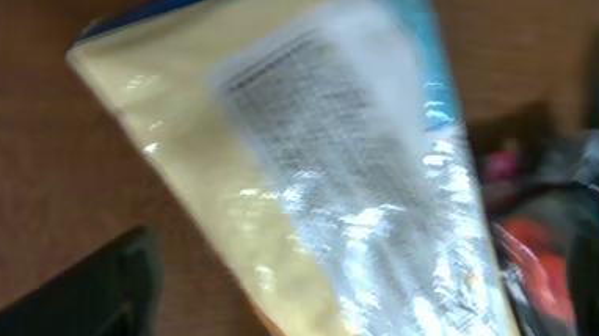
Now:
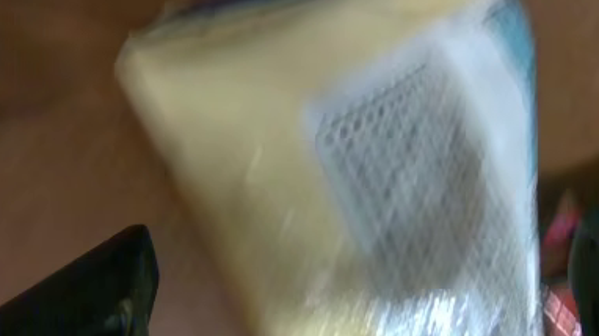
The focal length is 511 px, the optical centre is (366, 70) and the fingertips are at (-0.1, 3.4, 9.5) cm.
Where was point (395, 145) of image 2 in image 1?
[293, 100]
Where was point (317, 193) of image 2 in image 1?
[231, 140]
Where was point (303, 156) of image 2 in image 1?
[215, 113]
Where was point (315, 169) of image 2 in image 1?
[227, 122]
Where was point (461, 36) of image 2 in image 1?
[347, 12]
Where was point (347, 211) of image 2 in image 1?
[262, 152]
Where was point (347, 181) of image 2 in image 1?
[255, 130]
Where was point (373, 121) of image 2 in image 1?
[272, 83]
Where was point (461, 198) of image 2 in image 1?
[360, 137]
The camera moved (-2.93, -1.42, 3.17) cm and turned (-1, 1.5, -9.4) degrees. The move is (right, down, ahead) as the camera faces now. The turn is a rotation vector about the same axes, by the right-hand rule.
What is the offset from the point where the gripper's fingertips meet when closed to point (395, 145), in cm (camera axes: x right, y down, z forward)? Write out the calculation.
Same point in image 1: (293, 100)
Lens distortion: small
Without the rotation = (293, 100) rotated by (1, -1.5, 9.4) degrees = (276, 78)
Shift in x = 276 - 395 = -119 px
Pixels from centre = 276 - 366 = -90 px
Depth = (focal length * move right - pixels from centre * move ahead) / shift = (511 * (-2.93) - (-90) * 3.17) / (-119) = (-1497.23 - (-285.3)) / (-119) = -1211.93 / (-119) = 10.2 cm
Right of the camera = (x - centre x) * depth / focal length = (395 - 366) * 10.2 / 511 = 0.6 cm
Down from the camera = (y - centre y) * depth / focal length = (145 - 70) * 10.2 / 511 = 1.5 cm
Offset = (right, down, depth) - fingertips = (0.6, 1.5, 10.2) - (-0.1, 3.4, 9.5) = (0.7, -1.9, 0.7) cm
Between the fingers? no
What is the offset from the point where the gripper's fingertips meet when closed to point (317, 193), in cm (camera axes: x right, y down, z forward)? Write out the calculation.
Same point in image 1: (231, 140)
Lens distortion: small
Without the rotation = (231, 140) rotated by (1, -1.5, 9.4) degrees = (208, 107)
Shift in x = 208 - 317 = -109 px
Pixels from centre = 208 - 366 = -158 px
Depth = (focal length * move right - pixels from centre * move ahead) / shift = (511 * (-2.93) - (-158) * 3.17) / (-109) = (-1497.23 - (-500.86)) / (-109) = -996.37 / (-109) = 9.1 cm
Right of the camera = (x - centre x) * depth / focal length = (317 - 366) * 9.1 / 511 = -0.9 cm
Down from the camera = (y - centre y) * depth / focal length = (193 - 70) * 9.1 / 511 = 2.2 cm
Offset = (right, down, depth) - fingertips = (-0.9, 2.2, 9.1) - (-0.1, 3.4, 9.5) = (-0.8, -1.2, -0.4) cm
Between the fingers? maybe
